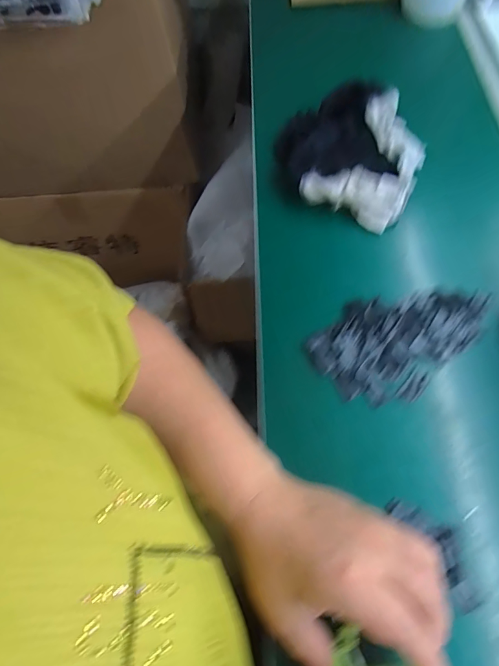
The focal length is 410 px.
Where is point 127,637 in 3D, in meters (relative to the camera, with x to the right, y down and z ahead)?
(-0.053, 0.132, 0.175)

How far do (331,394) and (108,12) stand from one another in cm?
62.1

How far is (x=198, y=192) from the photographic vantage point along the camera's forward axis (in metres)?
0.930

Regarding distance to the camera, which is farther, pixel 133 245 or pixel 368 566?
pixel 133 245

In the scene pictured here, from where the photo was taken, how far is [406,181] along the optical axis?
1.394 ft

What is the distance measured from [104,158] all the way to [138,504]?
0.811m

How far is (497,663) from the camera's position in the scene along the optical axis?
0.866ft

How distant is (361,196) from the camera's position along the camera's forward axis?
417 millimetres

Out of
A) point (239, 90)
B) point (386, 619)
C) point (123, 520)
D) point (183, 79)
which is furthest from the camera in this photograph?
point (239, 90)

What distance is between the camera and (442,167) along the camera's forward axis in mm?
778

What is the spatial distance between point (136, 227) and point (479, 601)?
3.216 ft

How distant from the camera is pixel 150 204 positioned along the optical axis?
3.161 ft

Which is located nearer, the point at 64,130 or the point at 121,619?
the point at 121,619

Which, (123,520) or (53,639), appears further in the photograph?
(123,520)

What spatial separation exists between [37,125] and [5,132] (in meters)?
0.071

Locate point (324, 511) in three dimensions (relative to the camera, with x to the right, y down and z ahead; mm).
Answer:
(48, 115, 261)

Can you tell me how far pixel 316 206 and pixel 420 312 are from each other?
0.157 meters

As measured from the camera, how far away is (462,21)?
1.876 ft

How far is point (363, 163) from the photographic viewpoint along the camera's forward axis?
1.357 ft

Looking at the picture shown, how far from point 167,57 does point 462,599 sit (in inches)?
31.46

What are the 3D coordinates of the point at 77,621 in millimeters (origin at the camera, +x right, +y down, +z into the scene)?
(-69, 116, 164)

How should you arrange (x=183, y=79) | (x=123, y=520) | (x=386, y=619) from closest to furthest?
(x=123, y=520) < (x=386, y=619) < (x=183, y=79)

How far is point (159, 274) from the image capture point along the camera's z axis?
1.149 meters
